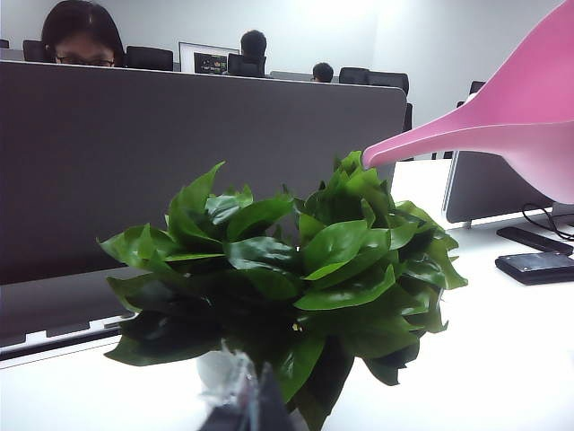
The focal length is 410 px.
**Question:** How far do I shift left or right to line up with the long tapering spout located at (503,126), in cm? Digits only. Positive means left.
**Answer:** -18.2

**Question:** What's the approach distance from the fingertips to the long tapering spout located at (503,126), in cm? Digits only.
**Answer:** 27.5

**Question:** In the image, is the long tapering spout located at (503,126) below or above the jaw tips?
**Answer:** above

